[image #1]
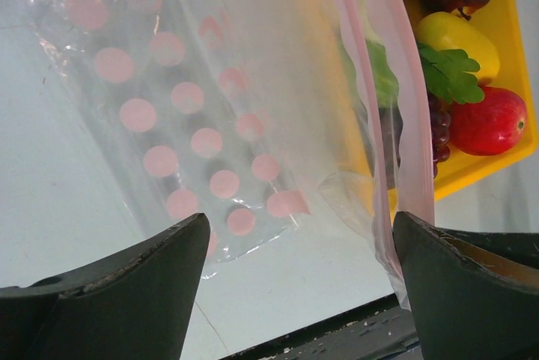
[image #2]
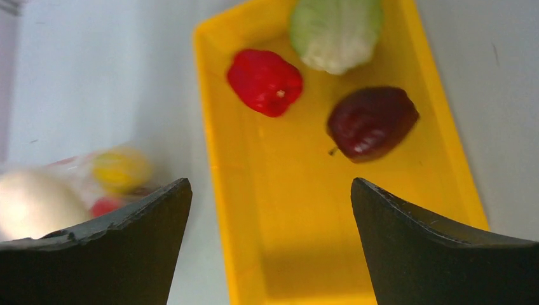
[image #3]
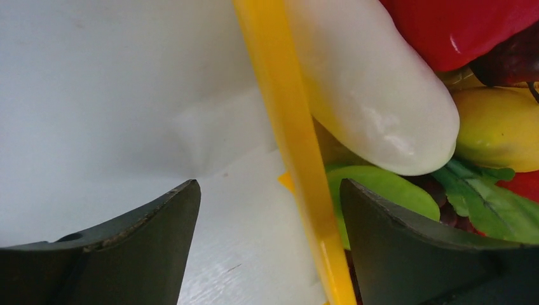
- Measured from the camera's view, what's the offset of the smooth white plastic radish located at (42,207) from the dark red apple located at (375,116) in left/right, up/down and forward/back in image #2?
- left by 28 cm, then down by 8 cm, then back by 3 cm
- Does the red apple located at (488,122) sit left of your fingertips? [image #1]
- nope
